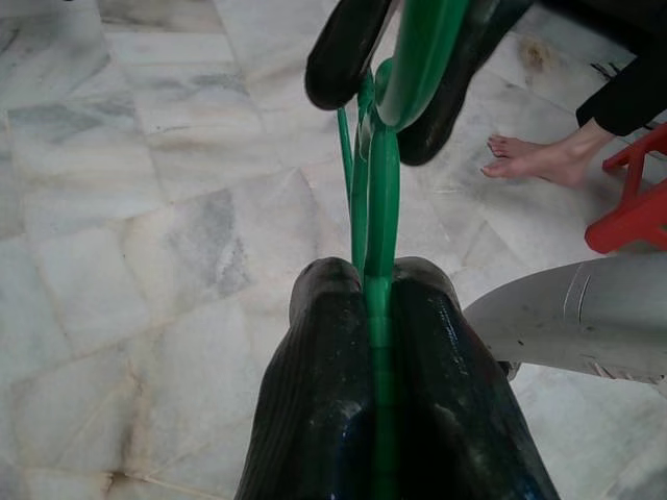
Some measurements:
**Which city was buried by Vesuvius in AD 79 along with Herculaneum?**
Pompeii was buried along with Herculaneum when Vesuvius erupted in AD 79.

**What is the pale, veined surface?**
A tiled floor

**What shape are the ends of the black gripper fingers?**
Rounded

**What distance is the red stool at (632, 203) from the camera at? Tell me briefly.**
Looks like 97.8 cm.

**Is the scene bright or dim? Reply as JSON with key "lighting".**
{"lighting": "dim"}

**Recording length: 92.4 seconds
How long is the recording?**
The recording is 92.4 seconds long.

